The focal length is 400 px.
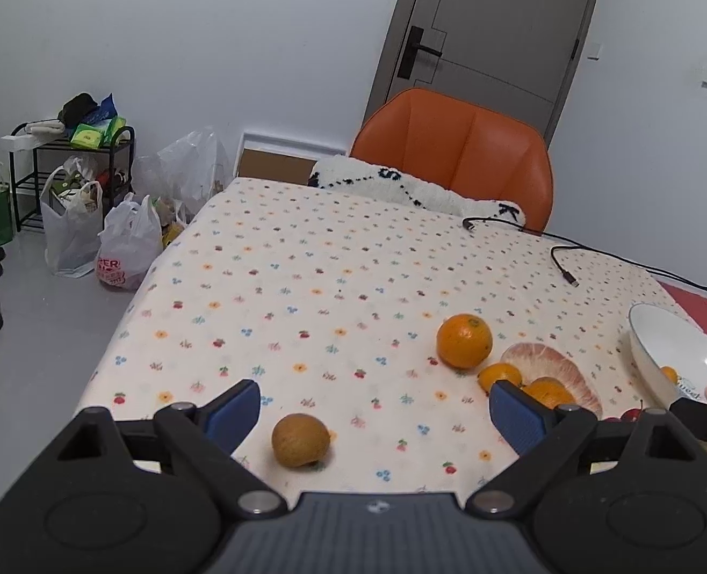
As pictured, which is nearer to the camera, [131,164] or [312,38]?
[312,38]

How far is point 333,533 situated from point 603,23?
205.5 centimetres

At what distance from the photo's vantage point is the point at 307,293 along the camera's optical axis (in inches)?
11.96

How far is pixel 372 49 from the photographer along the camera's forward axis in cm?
144.4

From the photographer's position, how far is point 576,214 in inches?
57.73

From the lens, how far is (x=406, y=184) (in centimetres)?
83.1

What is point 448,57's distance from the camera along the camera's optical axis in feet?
4.80

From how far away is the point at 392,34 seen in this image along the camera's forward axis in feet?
4.59

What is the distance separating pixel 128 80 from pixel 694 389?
2014 millimetres

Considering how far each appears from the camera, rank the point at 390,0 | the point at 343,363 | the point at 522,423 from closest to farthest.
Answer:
1. the point at 522,423
2. the point at 343,363
3. the point at 390,0

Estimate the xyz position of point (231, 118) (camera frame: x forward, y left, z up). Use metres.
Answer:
(1.550, 0.527, 0.717)

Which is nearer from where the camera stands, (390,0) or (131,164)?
(390,0)

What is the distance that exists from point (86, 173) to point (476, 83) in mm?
1703

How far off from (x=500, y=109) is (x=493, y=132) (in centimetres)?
90.0

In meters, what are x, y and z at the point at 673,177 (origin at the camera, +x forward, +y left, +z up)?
(0.957, -1.035, 0.362)

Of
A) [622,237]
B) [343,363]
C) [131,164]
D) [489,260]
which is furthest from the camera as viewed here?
[131,164]

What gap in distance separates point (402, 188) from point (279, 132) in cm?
100.2

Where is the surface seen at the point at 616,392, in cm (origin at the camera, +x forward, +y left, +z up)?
(27.9, -22.3, -9.0)

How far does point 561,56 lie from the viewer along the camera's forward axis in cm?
145.2

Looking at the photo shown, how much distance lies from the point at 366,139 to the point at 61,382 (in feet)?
3.66

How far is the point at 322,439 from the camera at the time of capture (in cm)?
17.6

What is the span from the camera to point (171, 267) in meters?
0.29
